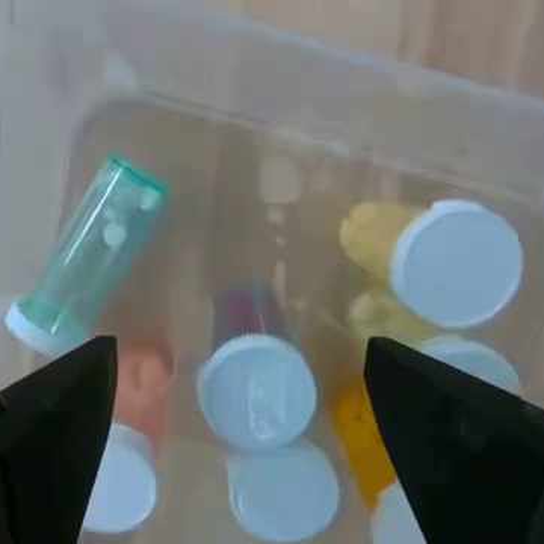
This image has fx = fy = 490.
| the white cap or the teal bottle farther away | The teal bottle |
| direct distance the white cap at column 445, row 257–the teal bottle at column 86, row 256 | 10 cm |
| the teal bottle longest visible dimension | 6 cm |
